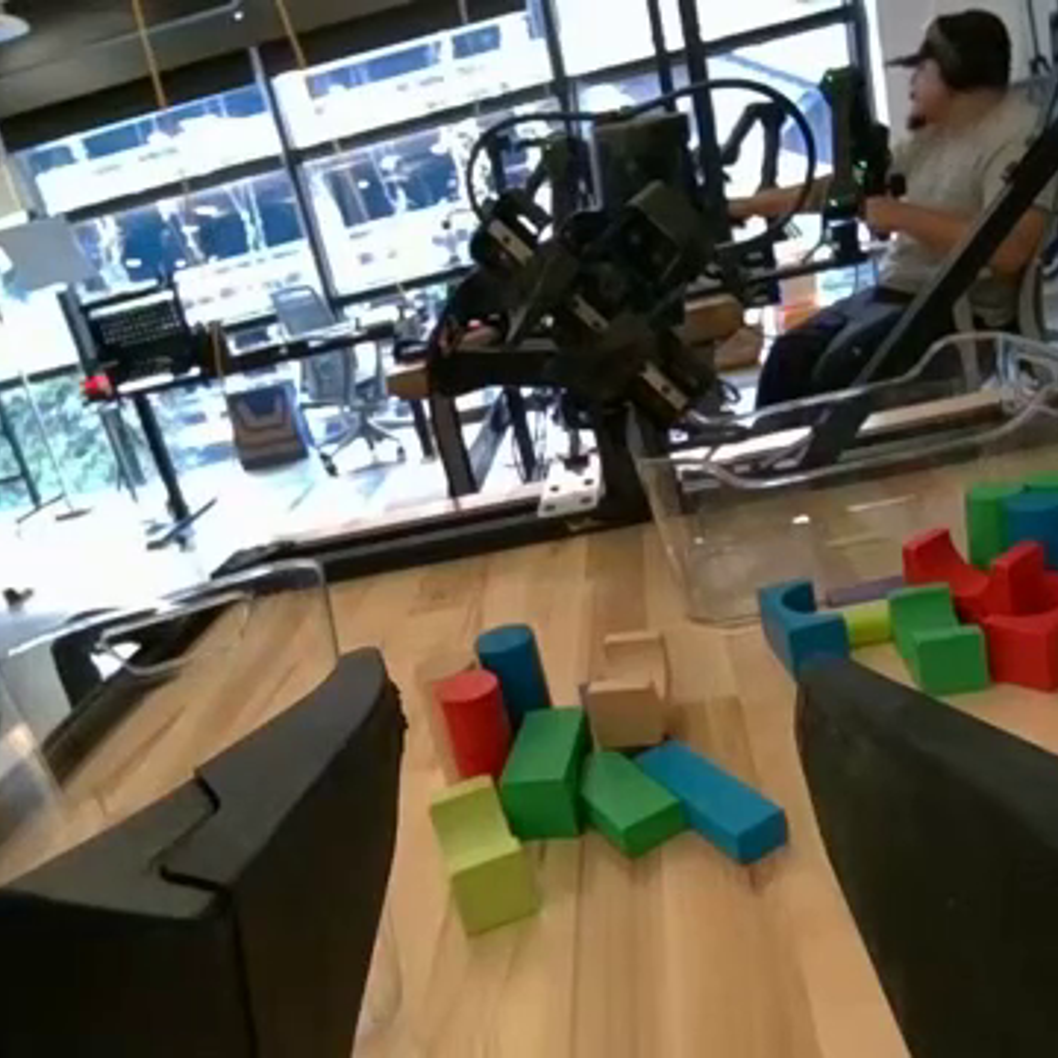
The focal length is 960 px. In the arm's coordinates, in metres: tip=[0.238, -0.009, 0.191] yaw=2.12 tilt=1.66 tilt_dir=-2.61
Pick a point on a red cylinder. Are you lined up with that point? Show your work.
Red cylinder: pixel (465, 692)
Where the gripper would land if lowered straight down: below the picture
Offset right in the picture ≈ -0.059 m
Offset up in the picture ≈ 0.296 m
Picture right, in the arm's axes = (cos(yaw), sin(yaw)) = (cos(2.12), sin(2.12)) = (-0.522, 0.853)
Picture up, in the arm's axes = (-sin(yaw), cos(yaw)) = (-0.853, -0.522)
Move = offset right × picture right + offset up × picture up = -0.059 × (-0.522, 0.853) + 0.296 × (-0.853, -0.522) = (-0.222, -0.205) m
Goal = tip + move = (0.238, -0.009) + (-0.222, -0.205) = (0.016, -0.214) m
Length of the move = √((-0.222)² + (-0.205)²) = 0.302 m
Lined up (within 0.02 m)? 0.302 ≥ 0.02, so no
